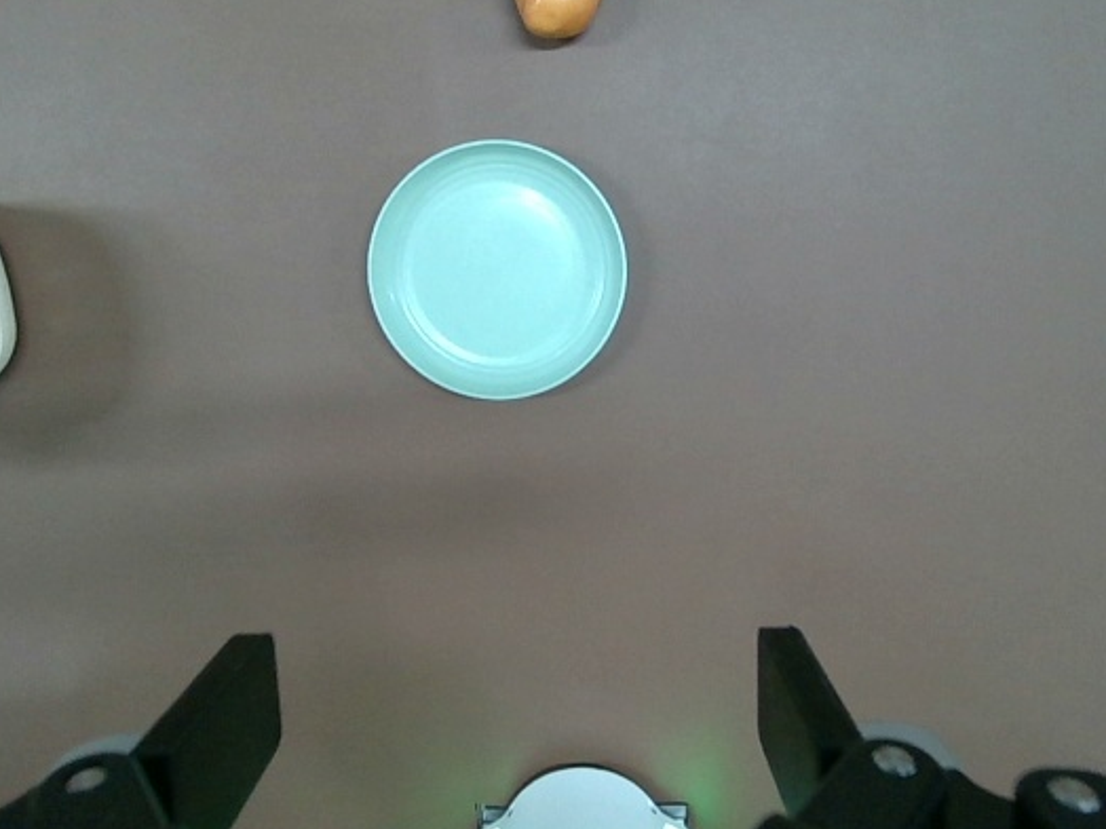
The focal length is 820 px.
Q1. From this photo, how wide is the plate?
A1. About 19.7 centimeters

